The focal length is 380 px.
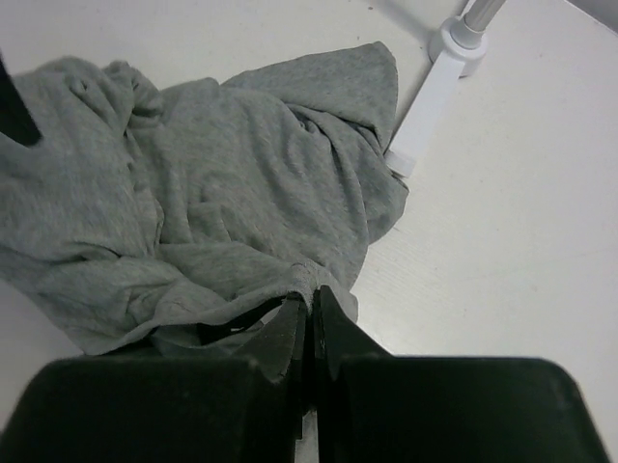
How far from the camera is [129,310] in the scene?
0.213 metres

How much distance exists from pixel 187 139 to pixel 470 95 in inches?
12.03

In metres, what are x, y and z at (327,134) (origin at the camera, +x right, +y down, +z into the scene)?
(0.011, -0.079, 0.303)

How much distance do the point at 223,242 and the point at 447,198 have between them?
225 millimetres

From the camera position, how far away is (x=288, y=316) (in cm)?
10.7

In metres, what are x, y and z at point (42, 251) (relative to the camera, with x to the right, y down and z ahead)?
(-0.151, 0.010, 0.208)

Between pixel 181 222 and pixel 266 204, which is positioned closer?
pixel 181 222

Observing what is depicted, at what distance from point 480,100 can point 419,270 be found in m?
0.211

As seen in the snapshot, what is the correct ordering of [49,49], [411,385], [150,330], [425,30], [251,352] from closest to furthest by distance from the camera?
[411,385] < [251,352] < [150,330] < [49,49] < [425,30]

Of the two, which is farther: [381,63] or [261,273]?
[381,63]

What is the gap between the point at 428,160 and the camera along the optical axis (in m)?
0.370

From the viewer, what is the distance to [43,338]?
256 millimetres

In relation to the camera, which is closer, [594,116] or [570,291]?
[570,291]

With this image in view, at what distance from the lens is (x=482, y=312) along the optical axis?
336 mm

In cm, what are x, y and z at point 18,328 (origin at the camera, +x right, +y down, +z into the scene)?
(-20.0, 6.4, 25.5)

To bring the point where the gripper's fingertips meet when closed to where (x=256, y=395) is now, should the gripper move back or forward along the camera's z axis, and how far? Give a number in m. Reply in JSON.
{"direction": "back", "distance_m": 0.111}

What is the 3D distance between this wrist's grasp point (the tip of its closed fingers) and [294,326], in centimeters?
4.9

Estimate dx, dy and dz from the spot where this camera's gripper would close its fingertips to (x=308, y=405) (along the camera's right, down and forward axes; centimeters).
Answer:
(0.1, 2.0, -5.4)

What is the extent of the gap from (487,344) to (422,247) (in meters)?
0.101

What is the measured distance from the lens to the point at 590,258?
1.249 feet

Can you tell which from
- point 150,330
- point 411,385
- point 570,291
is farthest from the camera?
point 570,291

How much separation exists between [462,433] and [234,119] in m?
0.282

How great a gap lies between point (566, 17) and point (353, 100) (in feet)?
1.192

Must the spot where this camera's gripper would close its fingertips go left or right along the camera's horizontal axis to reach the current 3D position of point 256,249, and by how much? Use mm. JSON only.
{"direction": "left", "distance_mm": 36}

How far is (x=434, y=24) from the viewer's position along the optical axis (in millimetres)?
426

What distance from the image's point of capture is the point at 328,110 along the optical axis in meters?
0.322

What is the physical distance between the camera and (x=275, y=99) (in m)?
0.306
